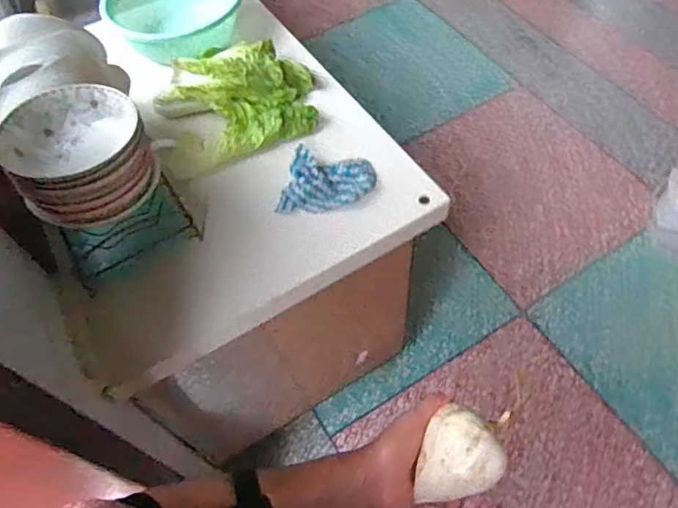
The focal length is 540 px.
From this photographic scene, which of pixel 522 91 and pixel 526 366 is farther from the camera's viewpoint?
pixel 522 91

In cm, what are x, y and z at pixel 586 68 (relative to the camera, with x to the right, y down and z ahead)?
(105.1, -78.6, 223.9)

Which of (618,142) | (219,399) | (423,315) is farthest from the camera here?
(618,142)

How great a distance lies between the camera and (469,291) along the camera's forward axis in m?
1.688

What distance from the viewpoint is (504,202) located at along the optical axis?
186.4 cm

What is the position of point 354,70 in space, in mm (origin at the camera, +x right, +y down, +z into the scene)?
(68, -784, 2273)

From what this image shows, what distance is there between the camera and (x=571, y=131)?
204.6cm

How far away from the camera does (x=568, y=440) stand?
1434 millimetres

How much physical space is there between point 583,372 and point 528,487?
374mm

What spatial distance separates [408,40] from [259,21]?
132.5cm

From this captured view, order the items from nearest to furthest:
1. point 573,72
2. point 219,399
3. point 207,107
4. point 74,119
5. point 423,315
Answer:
point 74,119 < point 207,107 < point 219,399 < point 423,315 < point 573,72

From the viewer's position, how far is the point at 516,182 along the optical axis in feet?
6.294

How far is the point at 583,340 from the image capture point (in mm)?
1590

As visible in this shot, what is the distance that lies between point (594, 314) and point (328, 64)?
1.459 metres

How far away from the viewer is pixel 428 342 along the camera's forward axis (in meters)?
1.603

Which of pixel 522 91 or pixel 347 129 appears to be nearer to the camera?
pixel 347 129

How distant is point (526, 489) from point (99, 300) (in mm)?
1154

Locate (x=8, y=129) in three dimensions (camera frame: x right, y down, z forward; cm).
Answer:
(-43.8, -16.5, 71.8)

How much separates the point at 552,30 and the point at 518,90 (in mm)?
408

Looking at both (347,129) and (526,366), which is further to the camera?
(526,366)

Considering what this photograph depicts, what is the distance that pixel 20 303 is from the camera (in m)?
0.741

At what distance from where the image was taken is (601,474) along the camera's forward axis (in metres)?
1.389

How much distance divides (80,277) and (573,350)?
1.353m
